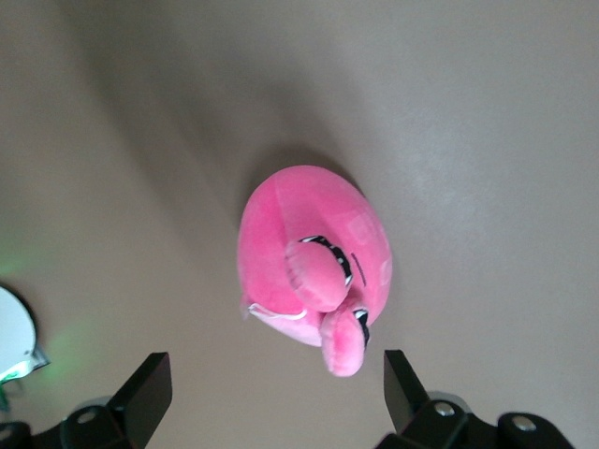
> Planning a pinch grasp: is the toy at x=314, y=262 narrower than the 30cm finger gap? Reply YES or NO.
YES
